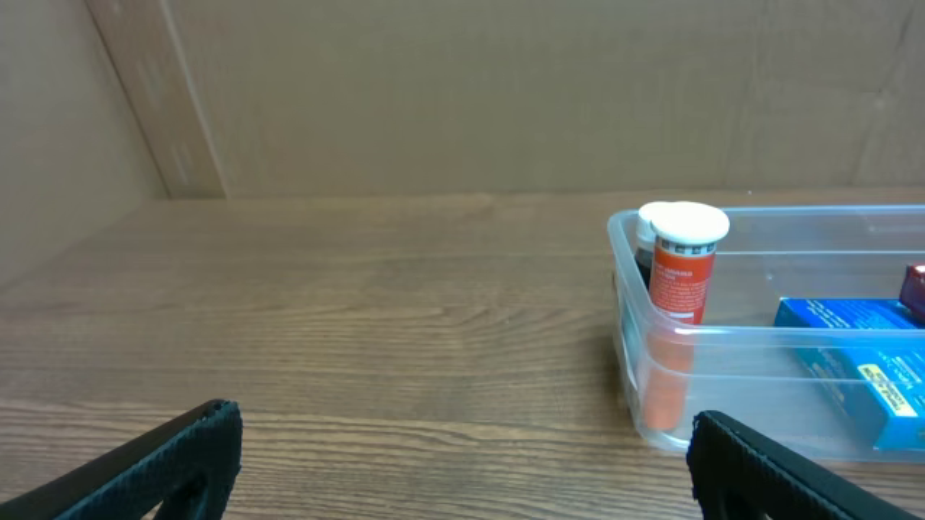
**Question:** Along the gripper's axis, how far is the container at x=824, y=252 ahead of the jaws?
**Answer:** 22.3 cm.

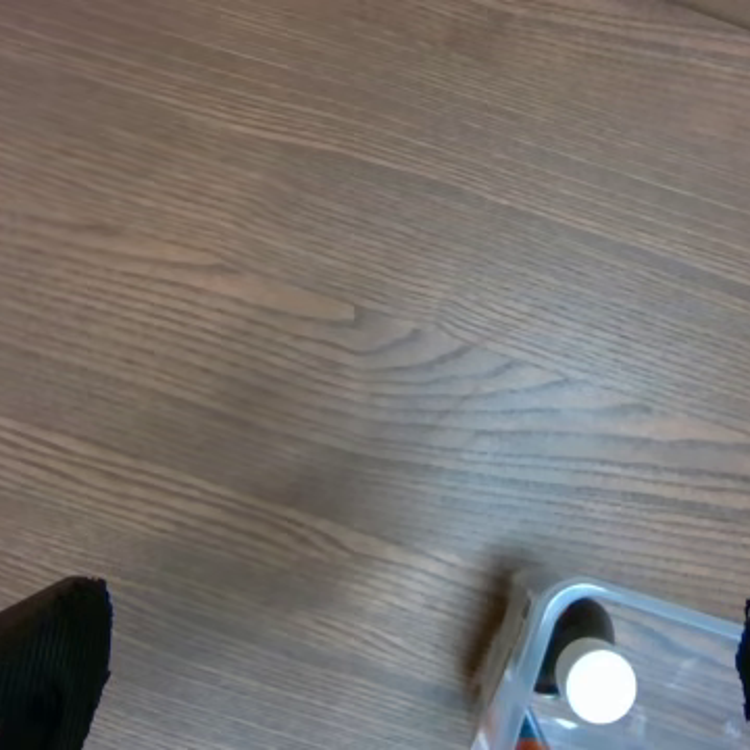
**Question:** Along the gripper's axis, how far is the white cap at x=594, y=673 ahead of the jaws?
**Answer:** 12.6 cm.

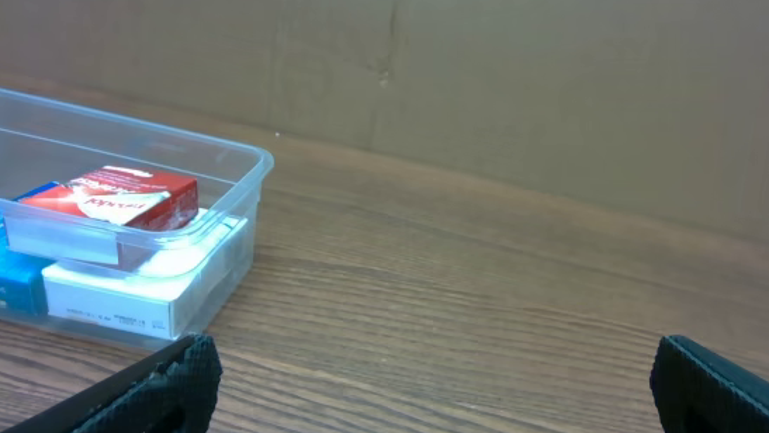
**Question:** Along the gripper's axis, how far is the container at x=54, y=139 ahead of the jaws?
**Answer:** 27.9 cm.

